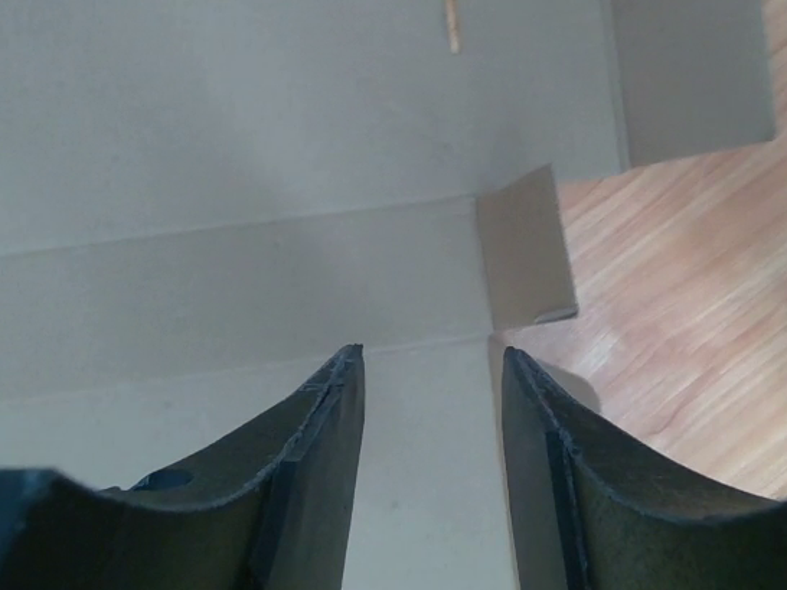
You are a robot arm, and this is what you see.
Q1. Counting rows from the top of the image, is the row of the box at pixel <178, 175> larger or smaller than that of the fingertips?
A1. smaller

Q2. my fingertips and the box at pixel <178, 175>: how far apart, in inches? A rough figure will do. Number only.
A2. 6

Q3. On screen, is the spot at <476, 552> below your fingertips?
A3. yes

